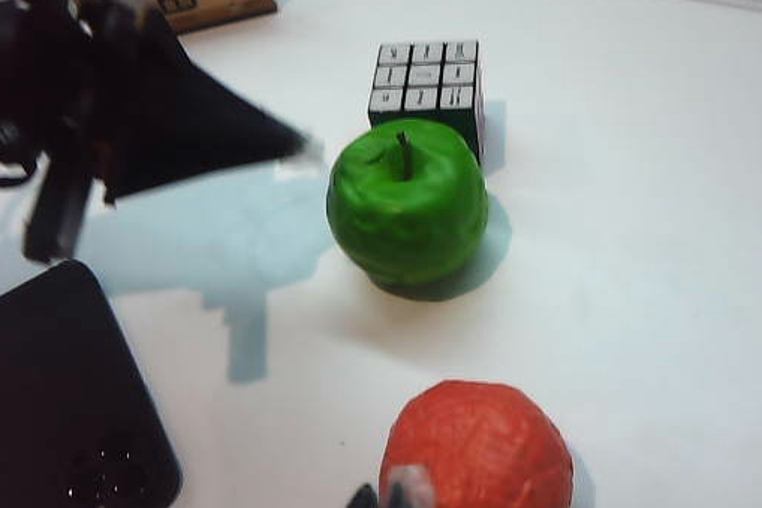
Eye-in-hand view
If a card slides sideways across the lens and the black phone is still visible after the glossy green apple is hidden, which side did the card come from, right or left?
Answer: right
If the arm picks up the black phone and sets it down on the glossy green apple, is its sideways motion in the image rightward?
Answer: yes
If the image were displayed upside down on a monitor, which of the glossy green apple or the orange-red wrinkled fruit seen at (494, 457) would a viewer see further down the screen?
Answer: the glossy green apple
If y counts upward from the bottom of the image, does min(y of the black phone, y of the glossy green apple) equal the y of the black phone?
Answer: yes
